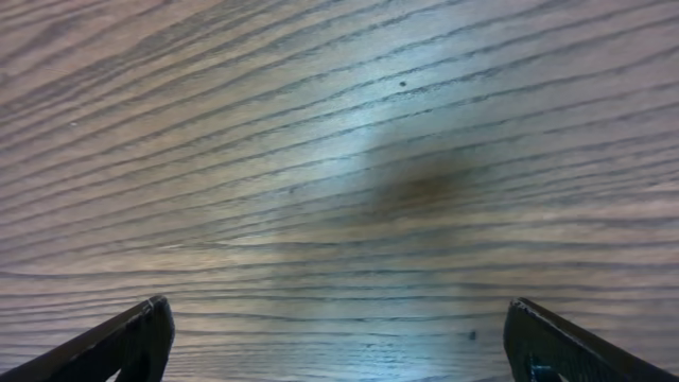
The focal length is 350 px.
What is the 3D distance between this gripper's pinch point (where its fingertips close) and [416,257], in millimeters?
64

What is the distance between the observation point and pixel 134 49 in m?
0.16

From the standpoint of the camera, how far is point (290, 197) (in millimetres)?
155

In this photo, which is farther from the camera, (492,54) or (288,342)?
(288,342)

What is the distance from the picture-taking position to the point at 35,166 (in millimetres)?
180

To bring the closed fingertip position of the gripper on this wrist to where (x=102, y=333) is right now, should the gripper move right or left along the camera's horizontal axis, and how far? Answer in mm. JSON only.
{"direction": "left", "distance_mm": 48}

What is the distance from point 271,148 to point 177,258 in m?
0.07

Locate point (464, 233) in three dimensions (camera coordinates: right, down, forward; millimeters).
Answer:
(53, 18, 143)

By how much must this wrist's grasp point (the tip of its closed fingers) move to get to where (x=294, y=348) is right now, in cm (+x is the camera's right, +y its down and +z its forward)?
(-2.0, 4.1, 6.9)

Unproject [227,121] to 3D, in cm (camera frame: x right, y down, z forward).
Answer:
(-5.0, -3.1, 15.7)

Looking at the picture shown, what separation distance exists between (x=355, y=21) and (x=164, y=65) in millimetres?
91

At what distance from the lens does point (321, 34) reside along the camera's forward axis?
0.474ft

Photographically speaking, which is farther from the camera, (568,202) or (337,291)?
(337,291)

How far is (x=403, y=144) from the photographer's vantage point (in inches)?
5.66

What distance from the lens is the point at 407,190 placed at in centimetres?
14.5

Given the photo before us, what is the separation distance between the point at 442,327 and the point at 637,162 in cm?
9.9

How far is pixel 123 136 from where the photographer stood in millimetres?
168

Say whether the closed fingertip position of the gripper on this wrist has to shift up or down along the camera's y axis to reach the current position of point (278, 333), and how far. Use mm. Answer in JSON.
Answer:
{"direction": "down", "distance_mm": 34}

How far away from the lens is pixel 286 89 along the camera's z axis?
0.15m

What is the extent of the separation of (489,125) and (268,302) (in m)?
0.12

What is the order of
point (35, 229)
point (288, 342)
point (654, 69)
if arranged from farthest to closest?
point (35, 229) > point (288, 342) > point (654, 69)

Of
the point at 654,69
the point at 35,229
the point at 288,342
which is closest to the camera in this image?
the point at 654,69

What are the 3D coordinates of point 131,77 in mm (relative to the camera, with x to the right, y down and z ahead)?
(-98, -54, 163)

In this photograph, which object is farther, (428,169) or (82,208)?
(82,208)

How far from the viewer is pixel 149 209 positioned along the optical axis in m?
0.17

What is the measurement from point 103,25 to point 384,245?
16.8 cm

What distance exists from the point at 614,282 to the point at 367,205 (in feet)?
0.34
